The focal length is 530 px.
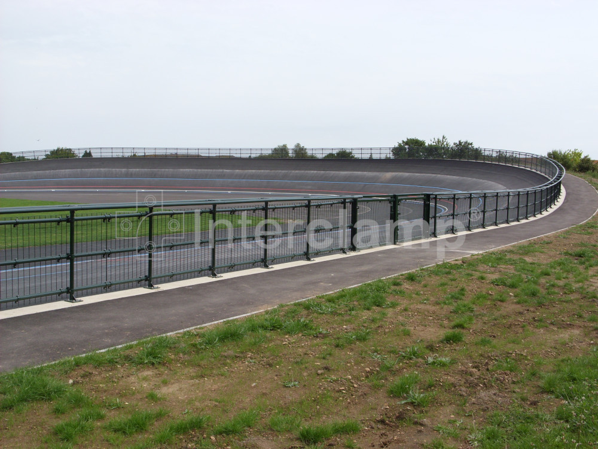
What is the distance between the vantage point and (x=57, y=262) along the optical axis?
909 cm

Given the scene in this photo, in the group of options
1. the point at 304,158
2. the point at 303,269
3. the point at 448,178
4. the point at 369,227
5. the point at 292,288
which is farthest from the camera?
the point at 304,158

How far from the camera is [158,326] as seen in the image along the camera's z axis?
7.54 m

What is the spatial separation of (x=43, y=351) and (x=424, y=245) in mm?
12517

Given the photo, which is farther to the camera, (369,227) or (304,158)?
(304,158)

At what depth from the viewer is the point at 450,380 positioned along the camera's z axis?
582cm

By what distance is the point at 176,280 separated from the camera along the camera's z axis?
1087 centimetres

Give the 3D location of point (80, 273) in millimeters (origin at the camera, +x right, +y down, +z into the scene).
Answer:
(-5301, 1196, 12758)

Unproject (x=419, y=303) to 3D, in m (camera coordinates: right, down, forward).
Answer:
(2.04, 1.34, 8.91)

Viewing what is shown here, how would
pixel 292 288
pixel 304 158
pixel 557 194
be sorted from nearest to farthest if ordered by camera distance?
pixel 292 288
pixel 557 194
pixel 304 158

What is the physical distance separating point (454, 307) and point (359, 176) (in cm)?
5344

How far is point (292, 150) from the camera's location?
7969cm

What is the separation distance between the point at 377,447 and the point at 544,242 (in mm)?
14322

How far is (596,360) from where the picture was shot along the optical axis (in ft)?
20.2

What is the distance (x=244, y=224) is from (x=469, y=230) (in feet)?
39.3

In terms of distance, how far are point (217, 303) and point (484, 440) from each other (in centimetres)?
540

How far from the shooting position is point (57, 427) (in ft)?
14.5

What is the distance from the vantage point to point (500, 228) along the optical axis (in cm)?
2175

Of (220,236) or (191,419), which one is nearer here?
(191,419)

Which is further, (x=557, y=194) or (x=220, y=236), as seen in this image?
(x=557, y=194)

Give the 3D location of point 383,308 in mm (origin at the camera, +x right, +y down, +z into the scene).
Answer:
(1373, 1373, 8594)

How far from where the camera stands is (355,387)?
5633 millimetres

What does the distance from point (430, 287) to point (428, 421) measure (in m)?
5.38
